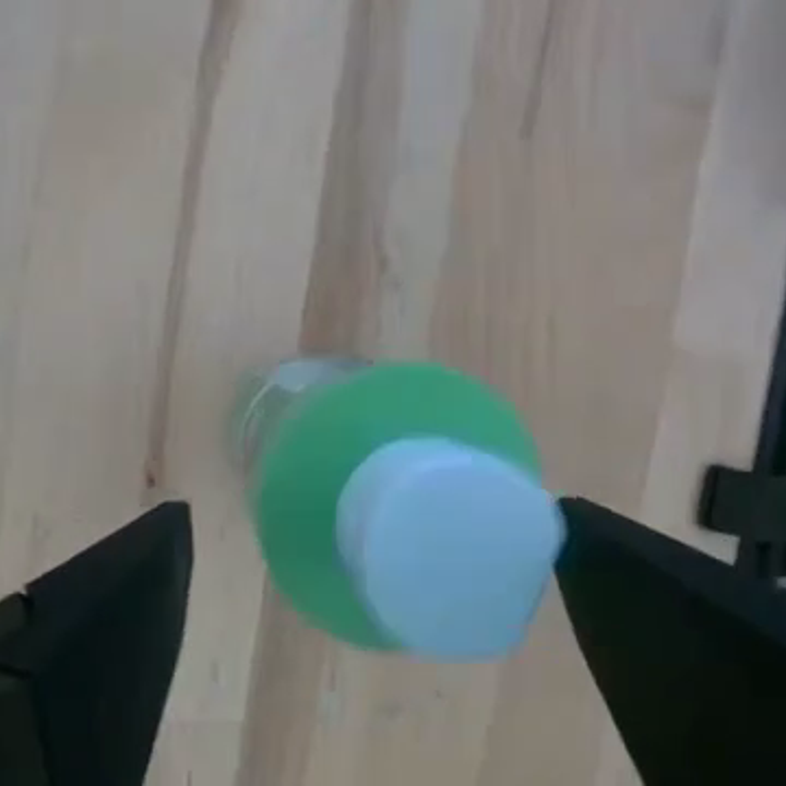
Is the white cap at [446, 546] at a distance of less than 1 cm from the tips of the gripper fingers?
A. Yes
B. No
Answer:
B
